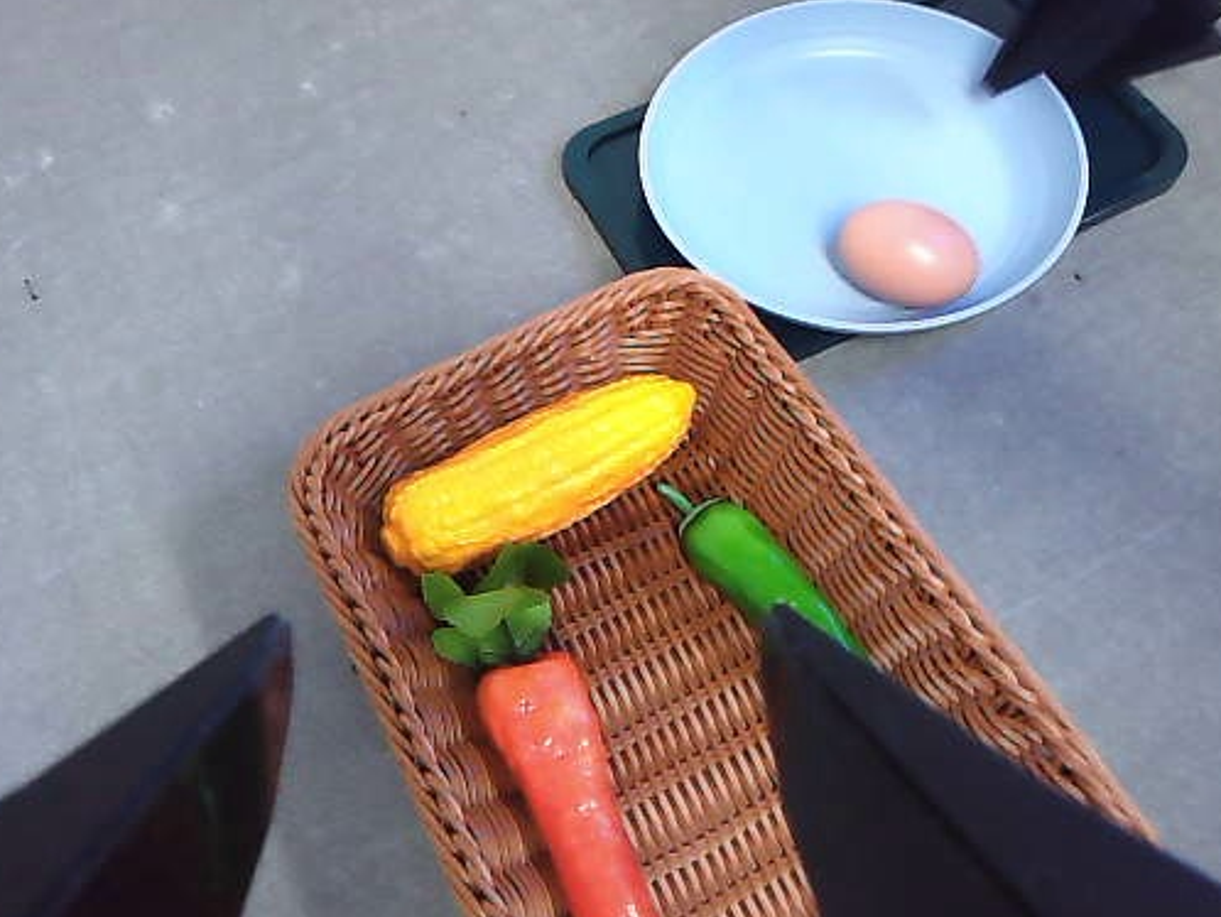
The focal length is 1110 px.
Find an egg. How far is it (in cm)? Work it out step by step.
Position in the image: (905, 253)
Opposite edges: (838, 236), (978, 271)
Size in the image = sqrt((978 - 838)^2 + (271 - 236)^2) = 144 px
Physical size ≈ 6.2 cm
Depth = focal length * physical size / size in the image = 1110 * 6.2 / 144 = 47.8 cm
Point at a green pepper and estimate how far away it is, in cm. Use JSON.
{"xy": [758, 565], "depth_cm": 41.9}
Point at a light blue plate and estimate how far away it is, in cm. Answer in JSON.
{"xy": [783, 128], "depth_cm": 57.7}
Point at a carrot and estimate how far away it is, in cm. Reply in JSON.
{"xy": [574, 790], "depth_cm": 38.4}
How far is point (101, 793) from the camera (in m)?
0.086
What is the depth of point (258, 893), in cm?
41.9
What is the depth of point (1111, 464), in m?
0.479
